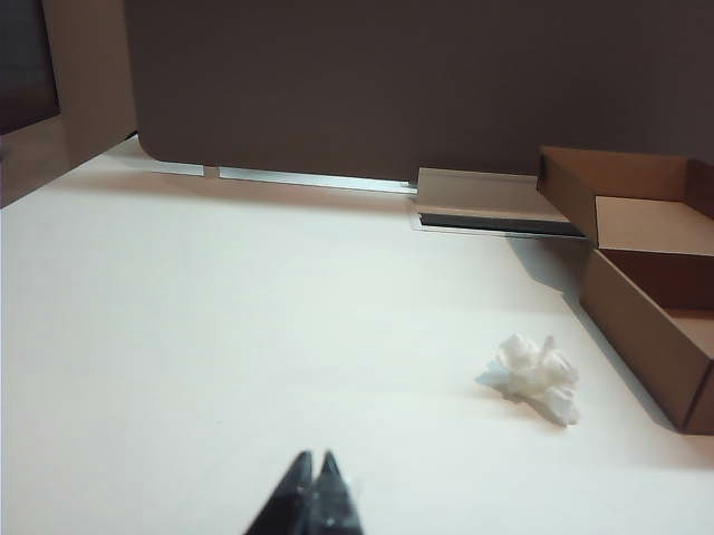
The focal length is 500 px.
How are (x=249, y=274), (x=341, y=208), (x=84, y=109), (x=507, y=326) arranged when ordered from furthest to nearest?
(x=84, y=109) > (x=341, y=208) > (x=249, y=274) > (x=507, y=326)

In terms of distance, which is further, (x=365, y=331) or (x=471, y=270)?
(x=471, y=270)

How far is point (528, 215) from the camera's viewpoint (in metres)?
0.751

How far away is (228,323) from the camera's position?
17.12 inches

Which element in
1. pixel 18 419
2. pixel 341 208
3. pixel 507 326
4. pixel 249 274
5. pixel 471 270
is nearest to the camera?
pixel 18 419

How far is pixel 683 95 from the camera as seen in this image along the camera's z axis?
71.2 centimetres

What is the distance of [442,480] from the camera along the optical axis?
0.303 metres

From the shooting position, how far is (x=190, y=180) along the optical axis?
77.8 cm

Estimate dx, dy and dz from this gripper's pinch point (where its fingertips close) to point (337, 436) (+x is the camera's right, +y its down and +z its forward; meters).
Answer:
(-0.010, 0.071, 0.234)

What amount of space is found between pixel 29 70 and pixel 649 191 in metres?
3.550

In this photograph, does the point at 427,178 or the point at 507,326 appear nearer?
the point at 507,326

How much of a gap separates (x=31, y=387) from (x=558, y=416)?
364mm

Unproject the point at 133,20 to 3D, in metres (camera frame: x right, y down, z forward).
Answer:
(-0.317, -0.338, 0.691)

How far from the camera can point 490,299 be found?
1.679 feet

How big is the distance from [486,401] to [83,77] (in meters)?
2.937

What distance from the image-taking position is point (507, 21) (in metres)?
0.677

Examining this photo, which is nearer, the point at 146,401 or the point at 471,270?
the point at 146,401

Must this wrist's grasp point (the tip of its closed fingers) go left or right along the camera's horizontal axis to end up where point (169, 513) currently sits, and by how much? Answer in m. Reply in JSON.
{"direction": "left", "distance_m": 0.096}

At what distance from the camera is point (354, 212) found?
708 millimetres

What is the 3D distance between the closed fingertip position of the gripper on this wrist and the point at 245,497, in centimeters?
21.6

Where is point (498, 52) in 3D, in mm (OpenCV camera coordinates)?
(180, -295, 695)

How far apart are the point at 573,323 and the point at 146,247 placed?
448 millimetres

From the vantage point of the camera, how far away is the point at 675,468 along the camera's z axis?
0.326 metres

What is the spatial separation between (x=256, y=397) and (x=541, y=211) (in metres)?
0.557

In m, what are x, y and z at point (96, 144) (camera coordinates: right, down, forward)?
(-1.490, -0.688, 2.811)

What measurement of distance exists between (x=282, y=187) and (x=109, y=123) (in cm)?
240.5

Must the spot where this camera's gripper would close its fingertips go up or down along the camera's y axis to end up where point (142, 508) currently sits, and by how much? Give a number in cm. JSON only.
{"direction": "down", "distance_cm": 9.0}
